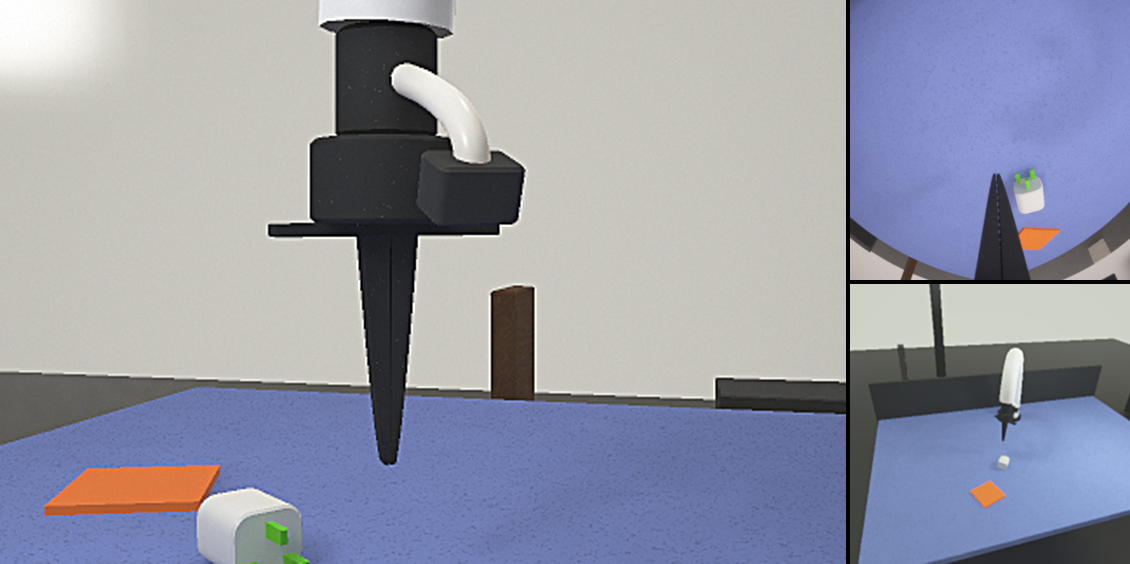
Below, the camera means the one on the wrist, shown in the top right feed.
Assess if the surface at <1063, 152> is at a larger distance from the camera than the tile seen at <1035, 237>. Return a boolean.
False
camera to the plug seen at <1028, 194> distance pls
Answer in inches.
I'd estimate 7.2 inches.
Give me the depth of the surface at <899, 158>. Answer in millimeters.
The surface at <899, 158> sits about 206 millimeters away.
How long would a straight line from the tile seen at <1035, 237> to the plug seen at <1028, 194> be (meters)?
Best guess: 0.187 meters.
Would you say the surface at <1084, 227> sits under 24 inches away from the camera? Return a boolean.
True
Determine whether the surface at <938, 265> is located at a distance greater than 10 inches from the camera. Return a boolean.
True
